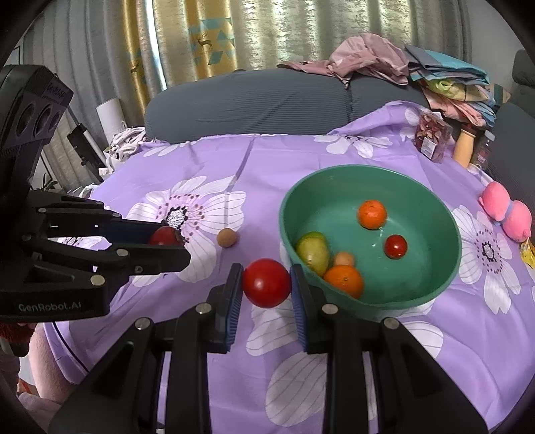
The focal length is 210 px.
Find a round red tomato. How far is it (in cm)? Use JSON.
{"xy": [266, 283], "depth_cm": 10.4}
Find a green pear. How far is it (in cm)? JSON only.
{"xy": [313, 253], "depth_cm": 19.5}
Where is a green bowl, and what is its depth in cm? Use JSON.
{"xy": [435, 214], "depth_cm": 19.1}
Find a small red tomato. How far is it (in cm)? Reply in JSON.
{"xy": [395, 246], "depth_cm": 21.3}
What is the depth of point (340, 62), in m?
0.461
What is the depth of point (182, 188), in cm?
35.8
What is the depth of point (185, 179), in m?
0.388
